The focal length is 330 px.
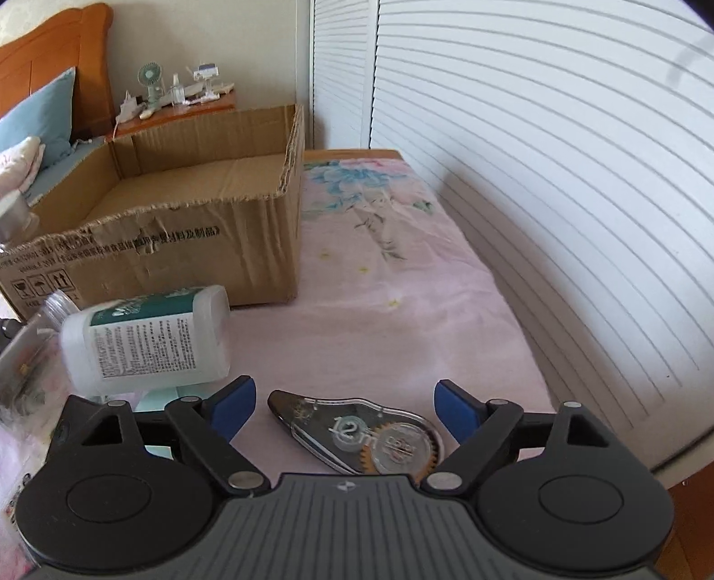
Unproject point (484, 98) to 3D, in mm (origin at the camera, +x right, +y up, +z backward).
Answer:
(163, 246, -359)

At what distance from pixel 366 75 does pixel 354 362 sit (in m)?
0.716

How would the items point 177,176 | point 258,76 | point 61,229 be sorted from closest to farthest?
point 61,229, point 177,176, point 258,76

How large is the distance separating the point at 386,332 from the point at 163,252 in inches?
5.37

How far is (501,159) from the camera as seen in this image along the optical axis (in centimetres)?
36.8

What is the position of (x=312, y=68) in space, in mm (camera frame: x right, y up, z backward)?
(-178, 928, -1181)

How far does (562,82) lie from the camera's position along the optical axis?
0.241m

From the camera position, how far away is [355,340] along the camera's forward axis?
192 mm

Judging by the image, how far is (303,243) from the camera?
260mm

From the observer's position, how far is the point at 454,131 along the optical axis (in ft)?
1.445

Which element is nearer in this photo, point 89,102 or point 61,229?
point 61,229

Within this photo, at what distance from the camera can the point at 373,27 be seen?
1.831ft

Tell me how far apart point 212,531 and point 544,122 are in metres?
0.393

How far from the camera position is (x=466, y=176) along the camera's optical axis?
441mm

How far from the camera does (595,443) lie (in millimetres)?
65

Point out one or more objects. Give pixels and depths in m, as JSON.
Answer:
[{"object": "correction tape dispenser", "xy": [358, 431], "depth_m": 0.123}]

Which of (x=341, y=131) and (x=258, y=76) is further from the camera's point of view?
(x=258, y=76)

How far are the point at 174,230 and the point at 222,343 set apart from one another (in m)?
0.066
